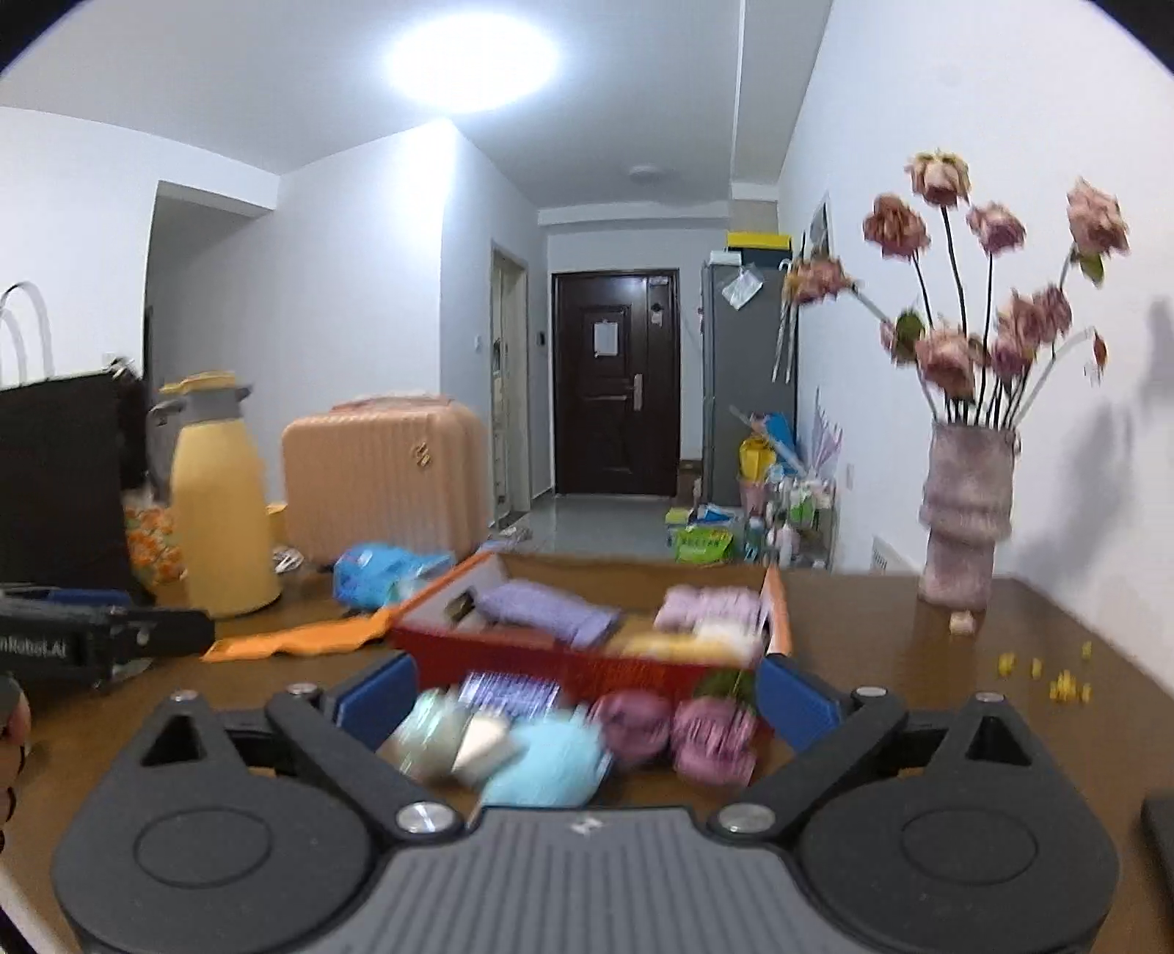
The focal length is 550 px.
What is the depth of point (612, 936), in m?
0.039
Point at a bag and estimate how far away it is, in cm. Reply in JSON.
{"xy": [393, 472], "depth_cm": 70.7}
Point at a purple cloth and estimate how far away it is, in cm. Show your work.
Location: (580, 624)
Edge pixels: (486, 593), (610, 632)
Span in the image = sqrt((610 - 486)**2 + (632 - 593)**2) = 130 px
True span ~ 13.9 cm
Distance from the camera = focal length * true span / span in the image = 550 * 13.9 / 130 = 58.8 cm
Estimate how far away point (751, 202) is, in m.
3.228
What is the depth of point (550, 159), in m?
3.222
